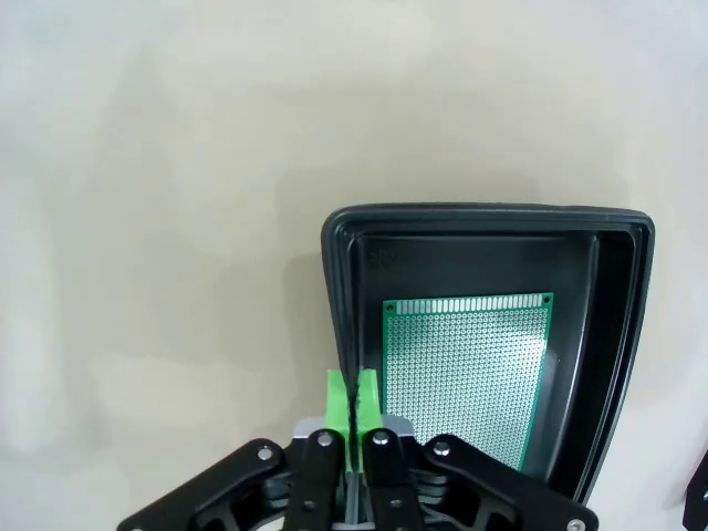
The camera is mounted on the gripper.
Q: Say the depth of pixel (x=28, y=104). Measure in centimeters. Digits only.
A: 13.5
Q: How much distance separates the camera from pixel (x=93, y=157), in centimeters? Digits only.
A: 14.6
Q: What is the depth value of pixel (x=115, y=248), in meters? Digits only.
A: 0.156
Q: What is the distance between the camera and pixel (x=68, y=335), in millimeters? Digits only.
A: 164
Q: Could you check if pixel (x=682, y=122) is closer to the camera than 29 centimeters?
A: Yes
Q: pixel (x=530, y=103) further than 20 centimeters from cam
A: No
